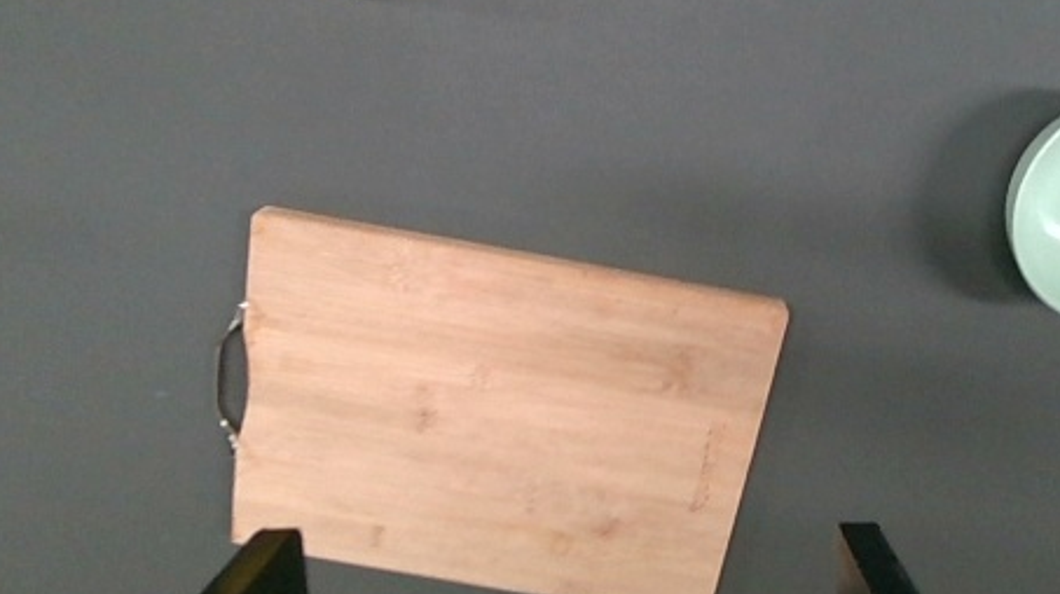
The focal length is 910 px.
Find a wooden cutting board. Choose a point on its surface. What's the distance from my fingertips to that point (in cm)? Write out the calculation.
Where the fingertips would meet: pixel (574, 584), depth ~ 16.4 cm
Wooden cutting board: pixel (480, 417), depth ~ 58.0 cm
Ahead = object depth - fingertip depth = 58.0 - 16.4 = 41.6 cm
Right of the fingertips ~ -8.6 cm
Down from the fingertips ~ 5.0 cm
Total distance = sqrt(ahead**2 + right**2 + down**2) = sqrt(41.6**2 + (-8.6)**2 + 5.0**2) = 42.8 cm
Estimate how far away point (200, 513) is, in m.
0.616
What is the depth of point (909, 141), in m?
0.540
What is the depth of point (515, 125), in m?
0.537
